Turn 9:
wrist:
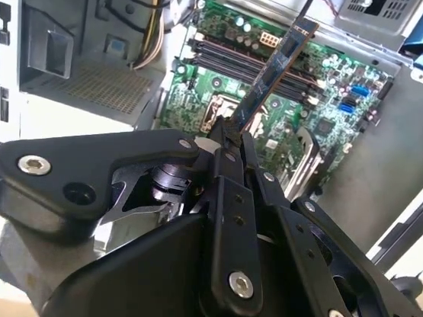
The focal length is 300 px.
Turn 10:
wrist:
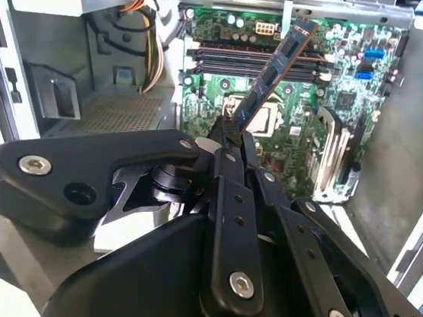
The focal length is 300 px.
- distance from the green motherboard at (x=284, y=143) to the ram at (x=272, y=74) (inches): 10.0
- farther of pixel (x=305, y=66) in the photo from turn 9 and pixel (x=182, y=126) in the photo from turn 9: pixel (x=182, y=126) in the photo from turn 9
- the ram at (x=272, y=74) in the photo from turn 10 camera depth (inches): 5.7
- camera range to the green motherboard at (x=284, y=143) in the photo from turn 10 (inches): 15.4
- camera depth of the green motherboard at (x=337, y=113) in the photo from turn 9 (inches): 14.4
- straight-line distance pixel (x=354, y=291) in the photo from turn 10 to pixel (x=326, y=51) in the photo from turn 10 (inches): 11.7
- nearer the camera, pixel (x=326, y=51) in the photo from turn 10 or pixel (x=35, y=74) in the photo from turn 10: pixel (x=35, y=74) in the photo from turn 10
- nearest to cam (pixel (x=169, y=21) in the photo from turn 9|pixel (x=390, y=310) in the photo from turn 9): pixel (x=390, y=310) in the photo from turn 9
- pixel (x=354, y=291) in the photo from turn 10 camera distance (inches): 3.5
